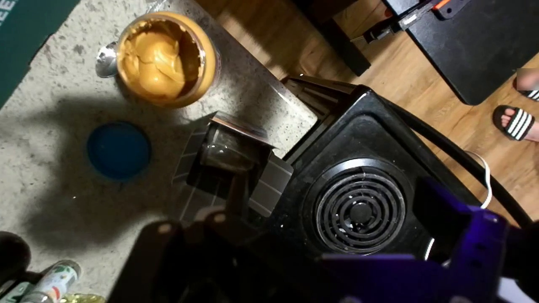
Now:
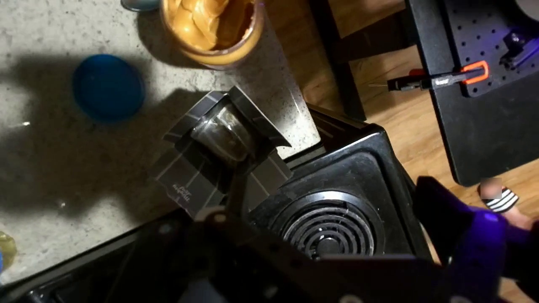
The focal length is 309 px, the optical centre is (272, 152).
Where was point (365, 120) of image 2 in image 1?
[370, 65]
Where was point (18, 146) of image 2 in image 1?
[72, 223]
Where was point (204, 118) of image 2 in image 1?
[204, 146]
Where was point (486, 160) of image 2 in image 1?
[488, 72]
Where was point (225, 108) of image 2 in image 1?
[217, 130]
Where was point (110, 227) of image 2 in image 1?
hidden
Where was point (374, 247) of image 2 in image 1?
[404, 196]
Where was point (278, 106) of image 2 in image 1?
[267, 105]
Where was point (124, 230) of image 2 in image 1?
hidden
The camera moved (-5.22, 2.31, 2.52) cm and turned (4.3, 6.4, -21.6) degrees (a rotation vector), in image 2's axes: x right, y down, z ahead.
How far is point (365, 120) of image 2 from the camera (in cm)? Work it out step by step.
In image 1: (370, 65)
Lens distortion: small
Corrected for the turn = (370, 65) rotated by (-4.3, -6.4, 21.6) degrees = (352, 125)
Disparity in x = 352 - 365 = -13 px
Pixels from centre = 352 - 272 = 80 px
Depth = (focal length * move right - pixels from centre * move ahead) / disparity = (309 * (-5.22) - 80 * 2.52) / (-13) = (-1612.98 - 201.6) / (-13) = -1814.58 / (-13) = 139.6 cm
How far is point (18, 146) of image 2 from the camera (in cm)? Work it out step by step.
In image 1: (72, 223)
Lens distortion: small
Corrected for the turn = (72, 223) rotated by (-4.3, -6.4, 21.6) degrees = (-2, 161)
Disparity in x = -2 - 18 = -20 px
Pixels from centre = -2 - 272 = -274 px
Depth = (focal length * move right - pixels from centre * move ahead) / disparity = (309 * (-5.22) - (-274) * 2.52) / (-20) = (-1612.98 - (-690.48)) / (-20) = -922.5 / (-20) = 46.1 cm
